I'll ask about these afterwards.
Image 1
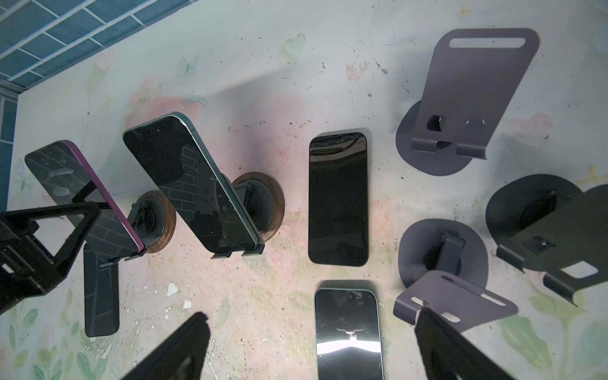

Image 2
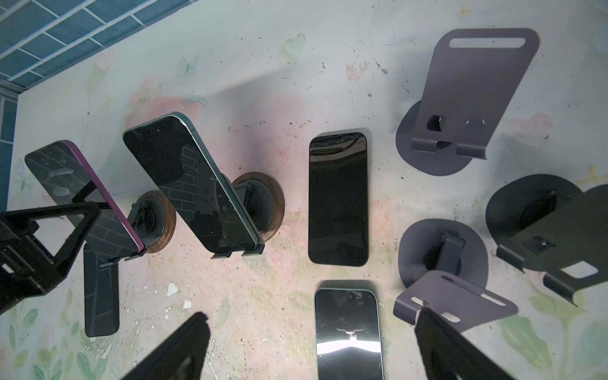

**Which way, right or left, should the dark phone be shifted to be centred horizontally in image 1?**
right

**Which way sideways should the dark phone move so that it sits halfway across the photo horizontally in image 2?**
right

